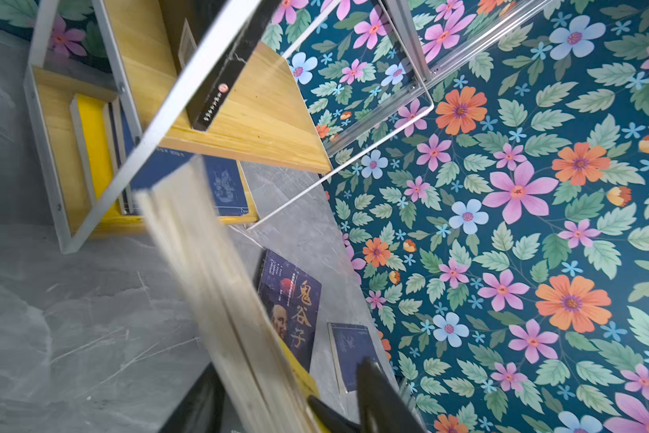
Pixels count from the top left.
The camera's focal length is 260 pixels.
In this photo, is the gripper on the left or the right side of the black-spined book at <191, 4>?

right

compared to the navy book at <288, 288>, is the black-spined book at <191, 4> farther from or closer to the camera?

closer

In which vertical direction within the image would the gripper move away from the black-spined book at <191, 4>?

down

